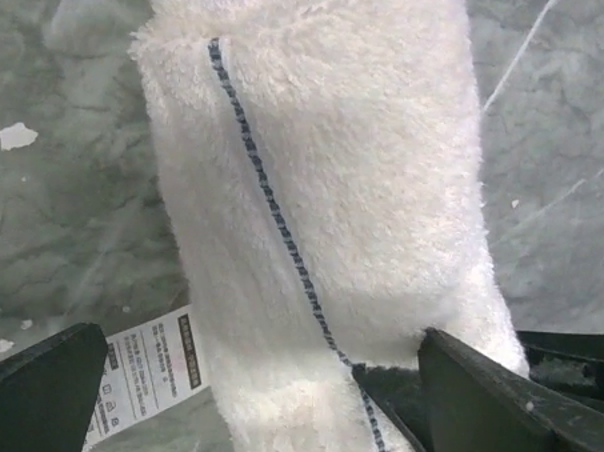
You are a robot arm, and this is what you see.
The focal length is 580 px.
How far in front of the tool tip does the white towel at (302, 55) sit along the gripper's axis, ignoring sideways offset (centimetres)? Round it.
Around 2 centimeters

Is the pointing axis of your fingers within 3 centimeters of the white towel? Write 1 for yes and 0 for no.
0

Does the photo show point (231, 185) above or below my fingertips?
Above

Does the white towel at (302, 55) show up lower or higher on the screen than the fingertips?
Higher

